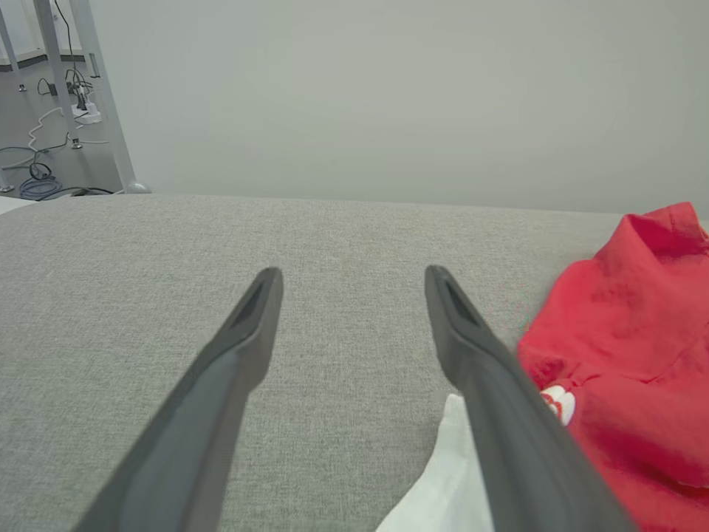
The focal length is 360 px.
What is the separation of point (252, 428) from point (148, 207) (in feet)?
0.92

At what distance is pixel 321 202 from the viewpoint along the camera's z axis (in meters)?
0.41

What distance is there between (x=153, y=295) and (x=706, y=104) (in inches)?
32.36

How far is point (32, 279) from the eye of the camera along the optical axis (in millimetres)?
260

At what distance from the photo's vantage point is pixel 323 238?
12.93 inches

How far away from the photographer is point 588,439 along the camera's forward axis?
176 mm

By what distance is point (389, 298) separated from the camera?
27.0cm

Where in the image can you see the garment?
(679, 348)

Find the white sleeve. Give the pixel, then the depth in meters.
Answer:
(442, 480), 0.176 meters

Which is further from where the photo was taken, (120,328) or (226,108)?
(226,108)

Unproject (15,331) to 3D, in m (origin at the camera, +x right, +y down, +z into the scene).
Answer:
(-0.222, 0.043, 0.221)

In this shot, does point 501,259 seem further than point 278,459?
Yes

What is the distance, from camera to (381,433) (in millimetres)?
192

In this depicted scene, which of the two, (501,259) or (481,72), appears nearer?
(501,259)

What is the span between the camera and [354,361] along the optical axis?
0.22 metres

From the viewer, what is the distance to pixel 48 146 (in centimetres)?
129.4

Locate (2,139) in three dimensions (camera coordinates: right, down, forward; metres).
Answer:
(-1.415, -0.509, 1.318)

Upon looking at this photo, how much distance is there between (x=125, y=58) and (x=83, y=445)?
55.4 cm

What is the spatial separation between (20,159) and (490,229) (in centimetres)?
160.4
